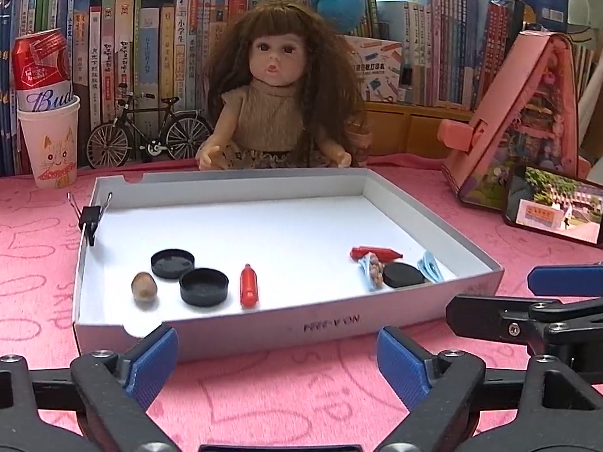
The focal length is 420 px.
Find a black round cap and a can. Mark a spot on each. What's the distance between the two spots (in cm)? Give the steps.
Black round cap: pixel (203, 286), depth ≈ 28.6 cm
Can: pixel (41, 71), depth ≈ 36.8 cm
Gap across the image ≈ 28.8 cm
Depth gap = 36.8 − 28.6 = 8.2 cm
Total distance = √(gap across the image² + depth gap²) = √(28.8² + 8.2²) = 29.9 cm
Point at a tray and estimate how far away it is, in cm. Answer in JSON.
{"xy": [290, 223], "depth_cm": 40.2}
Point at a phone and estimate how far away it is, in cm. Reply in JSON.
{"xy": [552, 203], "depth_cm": 44.4}
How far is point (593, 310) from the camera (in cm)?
11.4
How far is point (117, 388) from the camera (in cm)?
7.9
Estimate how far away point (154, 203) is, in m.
0.407
